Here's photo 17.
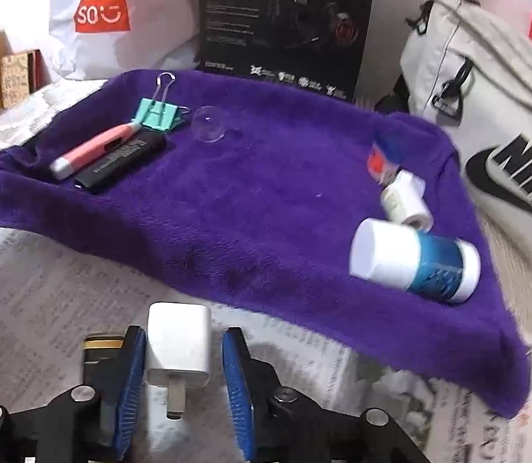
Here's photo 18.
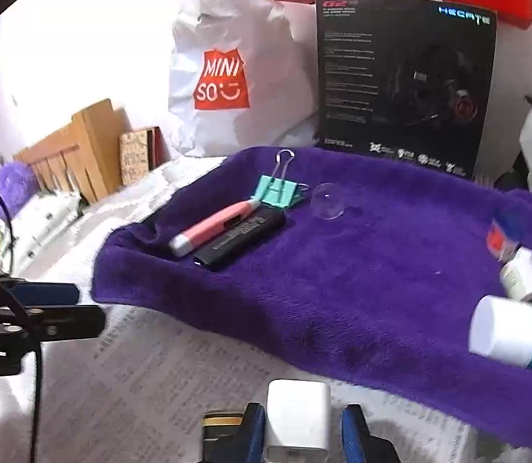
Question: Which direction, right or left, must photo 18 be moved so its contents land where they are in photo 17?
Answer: Left

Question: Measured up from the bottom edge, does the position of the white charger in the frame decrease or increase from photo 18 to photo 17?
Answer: Increase

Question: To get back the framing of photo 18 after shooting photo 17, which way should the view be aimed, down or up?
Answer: Up

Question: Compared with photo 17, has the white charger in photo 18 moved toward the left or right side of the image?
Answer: Right

